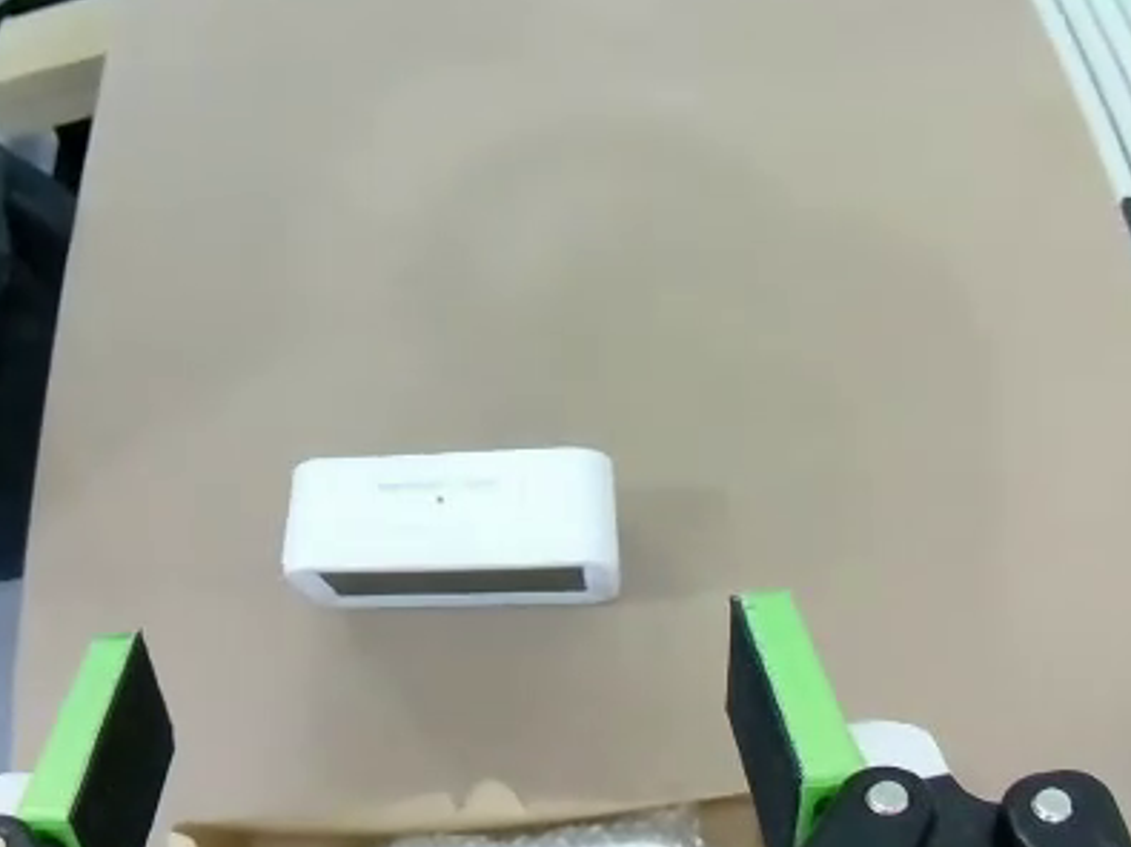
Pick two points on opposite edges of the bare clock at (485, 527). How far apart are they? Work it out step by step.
Actual span ~ 13.3 cm
Edges: (283, 533), (616, 524)
Span in pixels = sqrt((616 - 283)**2 + (533 - 524)**2) = 333 px
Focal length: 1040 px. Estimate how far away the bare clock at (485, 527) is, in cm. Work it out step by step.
Distance = focal length * actual span / span in pixels = 1040 * 13.3 / 333 = 41.5 cm
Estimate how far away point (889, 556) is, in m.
0.43
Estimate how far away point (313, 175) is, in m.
0.58
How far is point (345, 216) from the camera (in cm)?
56.2
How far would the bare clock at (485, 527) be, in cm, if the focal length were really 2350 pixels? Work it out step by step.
Distance = focal length * actual span / span in pixels = 2350 * 13.3 / 333 = 93.9 cm
